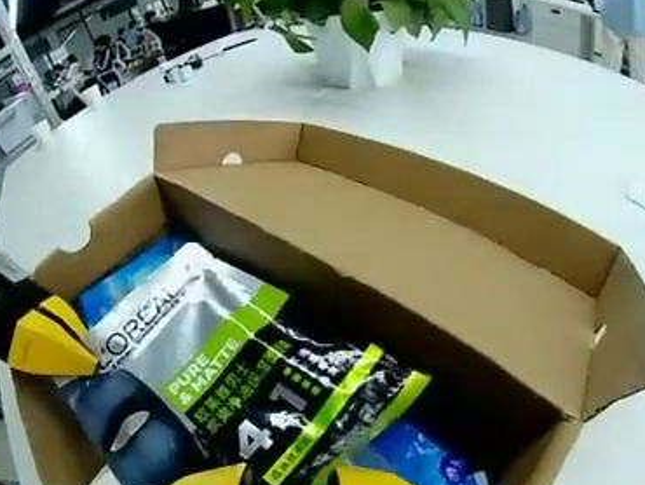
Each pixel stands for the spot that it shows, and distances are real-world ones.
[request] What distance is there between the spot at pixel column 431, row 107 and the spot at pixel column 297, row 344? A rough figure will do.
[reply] approx. 420 mm
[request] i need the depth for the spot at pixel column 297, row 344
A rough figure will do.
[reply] approx. 148 mm
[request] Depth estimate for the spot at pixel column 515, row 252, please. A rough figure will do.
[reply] approx. 232 mm
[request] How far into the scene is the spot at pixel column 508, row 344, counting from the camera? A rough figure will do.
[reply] approx. 118 mm
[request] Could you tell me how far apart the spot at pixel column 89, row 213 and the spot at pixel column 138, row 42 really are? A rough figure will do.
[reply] approx. 5981 mm
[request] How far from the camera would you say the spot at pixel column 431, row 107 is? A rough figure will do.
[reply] approx. 463 mm
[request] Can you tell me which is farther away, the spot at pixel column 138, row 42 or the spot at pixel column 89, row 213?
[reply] the spot at pixel column 138, row 42
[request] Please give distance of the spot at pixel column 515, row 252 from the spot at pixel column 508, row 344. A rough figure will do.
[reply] approx. 136 mm
